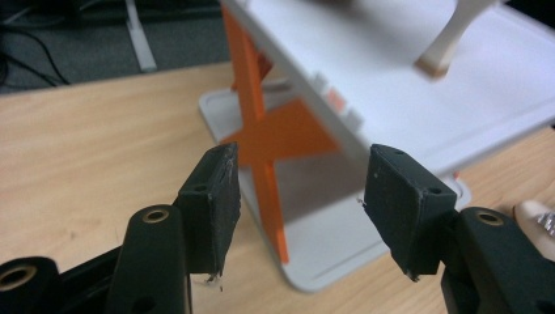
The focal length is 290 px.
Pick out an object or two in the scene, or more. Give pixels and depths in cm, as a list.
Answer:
- table sandal [537, 216]: 29.0 cm

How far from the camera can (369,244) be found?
26.5 centimetres

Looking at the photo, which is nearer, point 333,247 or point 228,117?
point 333,247

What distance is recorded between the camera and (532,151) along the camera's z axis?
41.0 centimetres

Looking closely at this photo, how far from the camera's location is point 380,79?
0.508ft

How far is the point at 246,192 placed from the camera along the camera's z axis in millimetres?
275

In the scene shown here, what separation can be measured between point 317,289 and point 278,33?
0.19 m

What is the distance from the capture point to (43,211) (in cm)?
24.4

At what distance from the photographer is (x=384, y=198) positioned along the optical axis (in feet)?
0.30

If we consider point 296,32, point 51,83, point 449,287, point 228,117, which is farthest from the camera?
point 51,83

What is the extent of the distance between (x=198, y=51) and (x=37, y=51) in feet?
2.39

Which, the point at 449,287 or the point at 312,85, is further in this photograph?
the point at 312,85

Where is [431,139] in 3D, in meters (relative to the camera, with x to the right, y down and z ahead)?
(0.073, -0.009, 0.134)

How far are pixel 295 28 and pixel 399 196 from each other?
4.97 inches

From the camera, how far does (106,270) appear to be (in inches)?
2.61

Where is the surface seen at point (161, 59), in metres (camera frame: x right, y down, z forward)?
(-0.585, -0.493, 1.427)

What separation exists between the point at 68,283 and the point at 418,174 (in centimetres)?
9.1

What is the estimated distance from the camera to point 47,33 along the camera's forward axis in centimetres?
141.0
